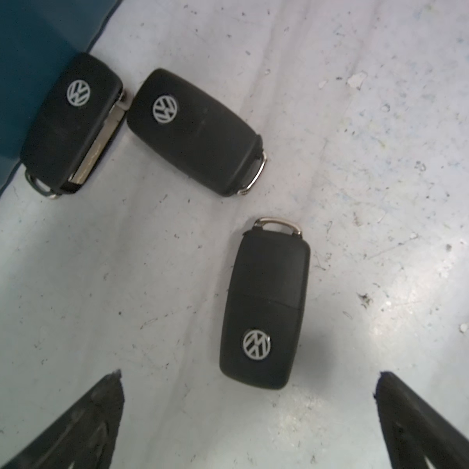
Input: In a selfie-style mirrored version of this photo, is the marble on the right side? Format: JSON
Output: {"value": "no"}
Input: To place a cup beside the marble on the side away from the black car key @ (263, 316), should it go right or left of the marble in the image? Format: JSON
Output: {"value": "right"}
Input: Viewed upside down, would the marble look lower in the photo than the black car key @ (263, 316)? Format: JSON
Output: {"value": "yes"}
